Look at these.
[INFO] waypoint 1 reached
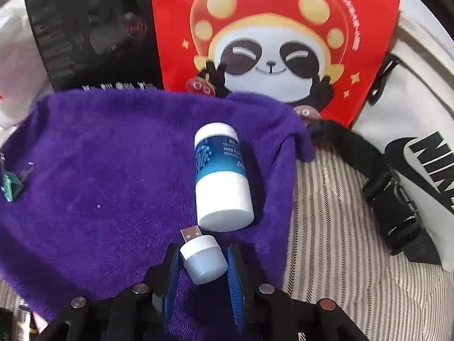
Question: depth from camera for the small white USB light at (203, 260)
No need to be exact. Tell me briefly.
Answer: About 10 centimeters.

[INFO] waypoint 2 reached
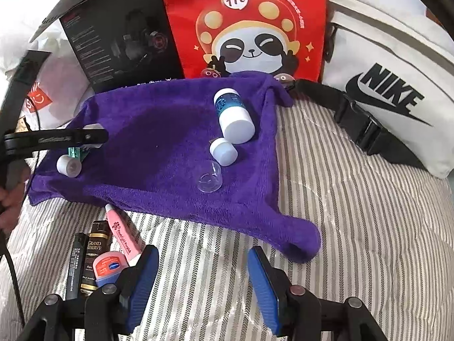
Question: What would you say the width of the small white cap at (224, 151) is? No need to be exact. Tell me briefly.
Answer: My estimate is 3 centimeters.

